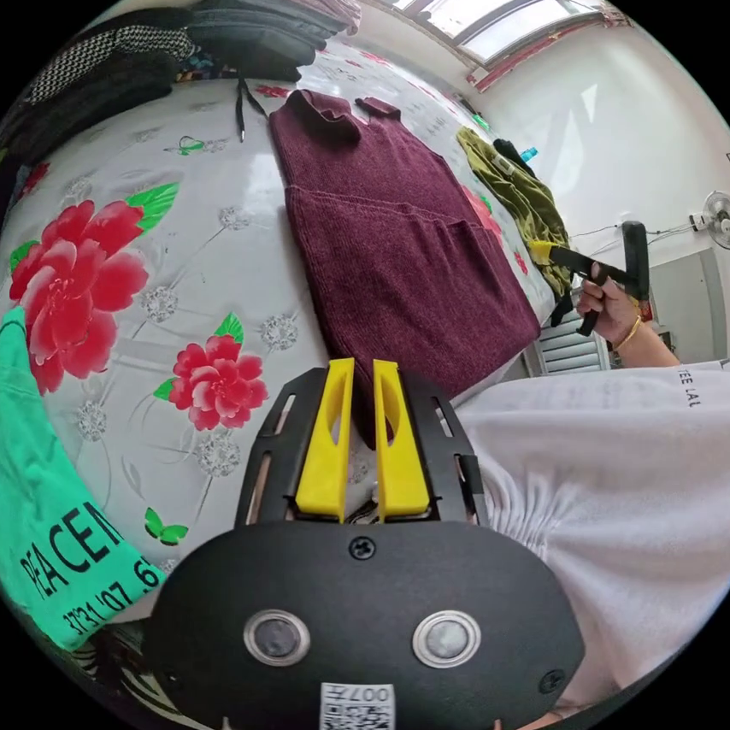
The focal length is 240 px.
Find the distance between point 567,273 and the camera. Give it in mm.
713

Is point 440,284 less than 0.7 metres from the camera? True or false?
True

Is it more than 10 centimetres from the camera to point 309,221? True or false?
True

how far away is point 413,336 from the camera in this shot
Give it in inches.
10.4

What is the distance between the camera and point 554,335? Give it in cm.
172.6

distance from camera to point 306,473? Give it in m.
0.069

